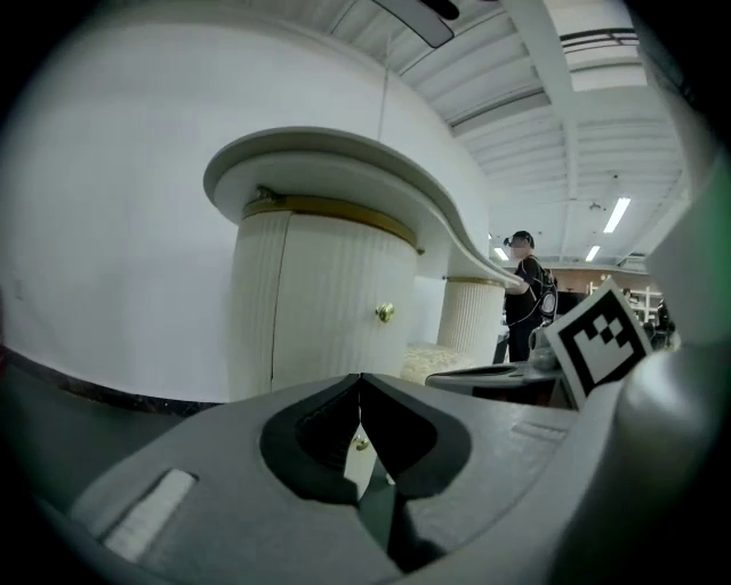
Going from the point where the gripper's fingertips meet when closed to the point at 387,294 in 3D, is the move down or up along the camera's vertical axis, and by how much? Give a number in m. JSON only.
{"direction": "up", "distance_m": 0.049}

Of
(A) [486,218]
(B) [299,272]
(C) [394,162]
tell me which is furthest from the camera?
(A) [486,218]

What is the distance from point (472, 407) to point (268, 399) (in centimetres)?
9.6

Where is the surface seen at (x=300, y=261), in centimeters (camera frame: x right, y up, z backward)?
(-7.5, 3.6, -20.0)

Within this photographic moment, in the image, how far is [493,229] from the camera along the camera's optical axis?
3491 millimetres

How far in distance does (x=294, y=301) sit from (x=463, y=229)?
0.959ft

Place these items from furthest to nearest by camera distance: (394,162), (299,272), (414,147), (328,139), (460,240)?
(414,147) → (460,240) → (299,272) → (394,162) → (328,139)

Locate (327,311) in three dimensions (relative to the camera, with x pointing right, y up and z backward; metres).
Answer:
(-0.044, -0.025, -0.206)

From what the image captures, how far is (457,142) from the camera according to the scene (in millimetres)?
1479

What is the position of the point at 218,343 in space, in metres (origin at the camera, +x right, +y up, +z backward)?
(-0.535, -0.194, -0.515)

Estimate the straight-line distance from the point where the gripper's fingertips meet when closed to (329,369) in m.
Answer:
0.122

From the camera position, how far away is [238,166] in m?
0.147

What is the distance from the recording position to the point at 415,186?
0.178 m

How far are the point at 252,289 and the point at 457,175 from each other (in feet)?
6.724

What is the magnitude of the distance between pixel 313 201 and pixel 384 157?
0.348 feet

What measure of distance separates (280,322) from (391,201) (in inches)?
8.09

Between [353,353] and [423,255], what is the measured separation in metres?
0.336

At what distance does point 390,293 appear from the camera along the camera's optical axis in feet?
0.796

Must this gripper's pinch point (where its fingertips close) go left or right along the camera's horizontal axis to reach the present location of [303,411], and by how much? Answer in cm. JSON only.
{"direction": "left", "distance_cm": 3.4}

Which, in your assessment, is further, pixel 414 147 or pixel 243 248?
pixel 414 147

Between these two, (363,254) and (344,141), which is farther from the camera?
(363,254)

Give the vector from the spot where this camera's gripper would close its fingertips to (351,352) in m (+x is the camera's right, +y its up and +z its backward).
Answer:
(-0.024, -0.027, -0.108)

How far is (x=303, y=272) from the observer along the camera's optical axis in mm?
200

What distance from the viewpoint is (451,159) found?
1.382m

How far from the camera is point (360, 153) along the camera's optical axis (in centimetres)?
14.0

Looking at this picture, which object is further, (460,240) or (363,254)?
(460,240)

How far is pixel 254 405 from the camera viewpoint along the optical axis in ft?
0.208
